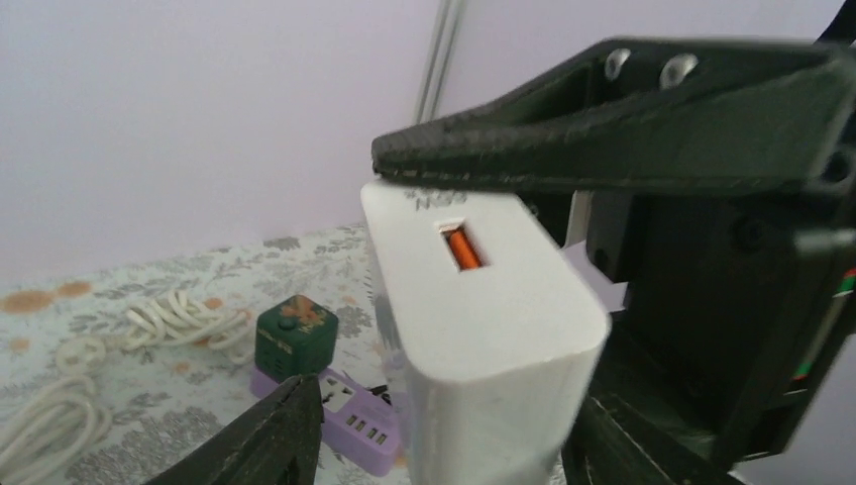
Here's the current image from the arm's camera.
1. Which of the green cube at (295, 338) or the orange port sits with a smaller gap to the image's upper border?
The orange port.
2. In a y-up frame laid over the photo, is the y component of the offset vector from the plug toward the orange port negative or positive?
Positive.
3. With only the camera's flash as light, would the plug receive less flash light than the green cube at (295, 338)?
No.
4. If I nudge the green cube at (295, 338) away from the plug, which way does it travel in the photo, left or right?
Left.
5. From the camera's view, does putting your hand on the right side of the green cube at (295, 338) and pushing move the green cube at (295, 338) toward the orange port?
No.
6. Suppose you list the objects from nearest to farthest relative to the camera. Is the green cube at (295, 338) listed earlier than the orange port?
No.
